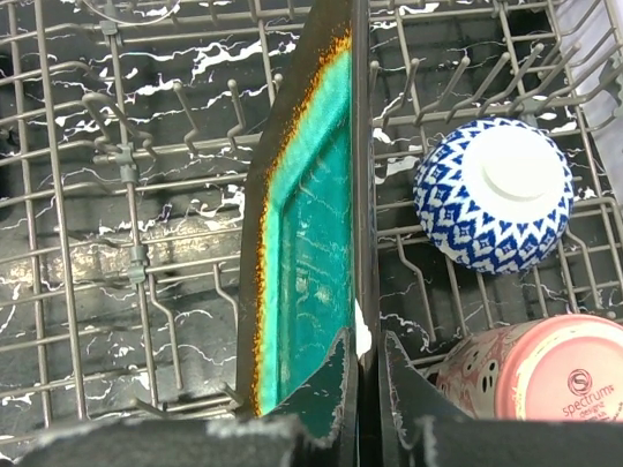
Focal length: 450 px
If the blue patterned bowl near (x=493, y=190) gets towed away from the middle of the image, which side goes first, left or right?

Right.

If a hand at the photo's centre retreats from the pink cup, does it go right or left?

Left.

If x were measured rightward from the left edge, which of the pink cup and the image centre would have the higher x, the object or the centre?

The object.

